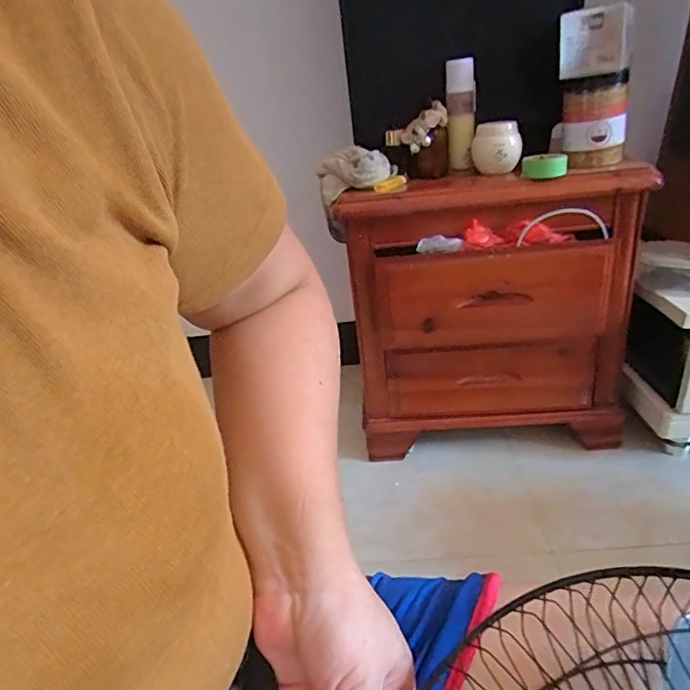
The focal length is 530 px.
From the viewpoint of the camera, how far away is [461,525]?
2.855ft

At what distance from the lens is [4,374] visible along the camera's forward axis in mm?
142

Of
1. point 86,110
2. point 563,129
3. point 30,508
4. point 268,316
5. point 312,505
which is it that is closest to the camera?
point 30,508

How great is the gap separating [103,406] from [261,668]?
194mm

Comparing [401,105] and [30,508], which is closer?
[30,508]

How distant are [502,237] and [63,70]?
2.219ft

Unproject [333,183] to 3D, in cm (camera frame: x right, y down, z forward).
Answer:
(-1.8, -25.4, 82.9)

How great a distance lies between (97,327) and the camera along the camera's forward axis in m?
0.16

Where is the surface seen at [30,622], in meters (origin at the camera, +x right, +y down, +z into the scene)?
(-0.079, 0.070, 0.133)

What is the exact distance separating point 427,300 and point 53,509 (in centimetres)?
69.3

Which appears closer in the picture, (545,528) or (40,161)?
(40,161)

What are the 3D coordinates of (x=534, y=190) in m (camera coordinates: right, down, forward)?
(0.271, -0.220, 0.752)

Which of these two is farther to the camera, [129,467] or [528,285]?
[528,285]

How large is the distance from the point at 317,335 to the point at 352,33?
68.6 cm

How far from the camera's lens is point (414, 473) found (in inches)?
37.31

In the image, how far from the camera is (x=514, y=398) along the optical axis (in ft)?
2.98

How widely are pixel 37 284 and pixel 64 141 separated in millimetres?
48

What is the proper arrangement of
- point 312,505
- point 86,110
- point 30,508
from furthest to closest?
point 312,505, point 86,110, point 30,508

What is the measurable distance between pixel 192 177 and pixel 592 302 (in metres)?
0.71

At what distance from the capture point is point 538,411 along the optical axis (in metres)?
0.92

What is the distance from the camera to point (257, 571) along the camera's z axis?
0.27m

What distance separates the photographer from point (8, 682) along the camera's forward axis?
130 millimetres

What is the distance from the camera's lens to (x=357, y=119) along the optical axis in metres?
0.87
